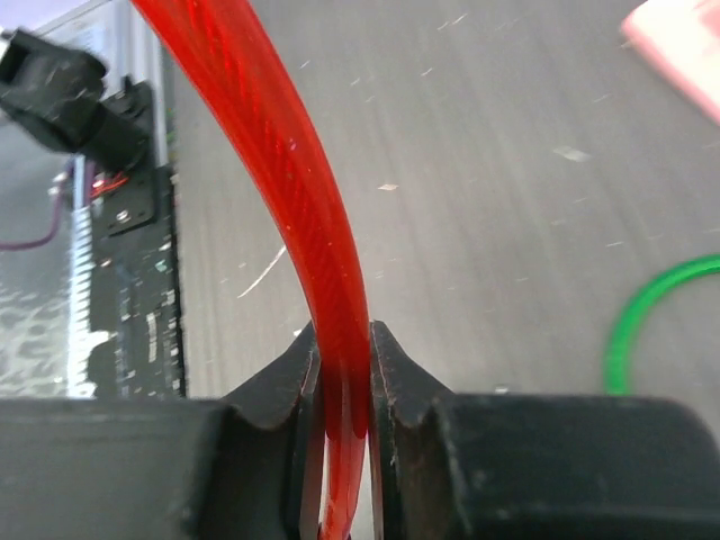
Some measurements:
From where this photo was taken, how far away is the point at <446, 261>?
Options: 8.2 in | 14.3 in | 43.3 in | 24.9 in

14.3 in

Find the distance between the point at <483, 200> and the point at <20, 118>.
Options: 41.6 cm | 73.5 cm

41.6 cm

